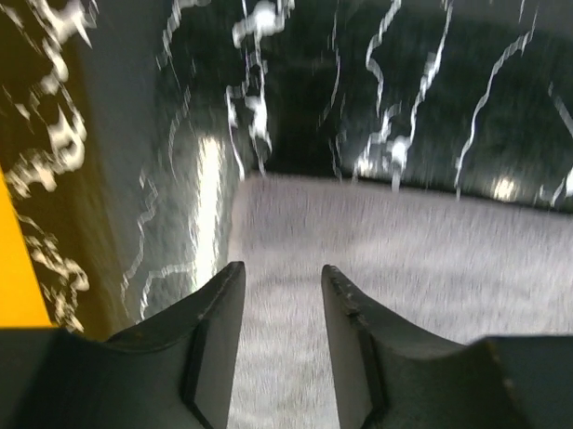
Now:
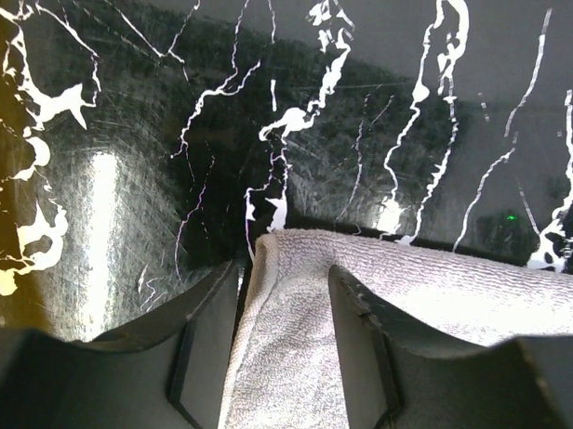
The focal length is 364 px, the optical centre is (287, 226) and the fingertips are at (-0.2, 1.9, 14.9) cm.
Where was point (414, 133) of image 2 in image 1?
[398, 23]
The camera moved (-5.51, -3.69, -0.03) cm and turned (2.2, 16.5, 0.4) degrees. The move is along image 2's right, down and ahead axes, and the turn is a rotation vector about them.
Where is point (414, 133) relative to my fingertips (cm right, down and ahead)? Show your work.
In image 1: (398, 23)
Lens distortion: small
Without the rotation = (398, 23) rotated by (-2.2, -16.5, -0.4) degrees = (288, 49)
Parallax in x = 288 − 414 = -126 px
Pixels from centre = 288 − 287 = 1 px
Depth = (focal length × move right − pixels from centre × move ahead) / parallax = (364 × (-5.51) − 1 × (-0.03)) / (-126) = (-2005.64 − (-0.03)) / (-126) = -2005.61 / (-126) = 15.9 cm
Right of the camera = (x − centre x) × depth / focal length = (414 − 287) × 15.9 / 364 = 5.5 cm
Down from the camera = (y − centre y) × depth / focal length = (133 − 226) × 15.9 / 364 = -4.1 cm
From the fingertips = (right, down, depth) − fingertips = (5.5, -4.1, 15.9) − (-0.2, 1.9, 14.9) = (5.7, -6.0, 1.0) cm
Would closing now pinch that exact spot? no
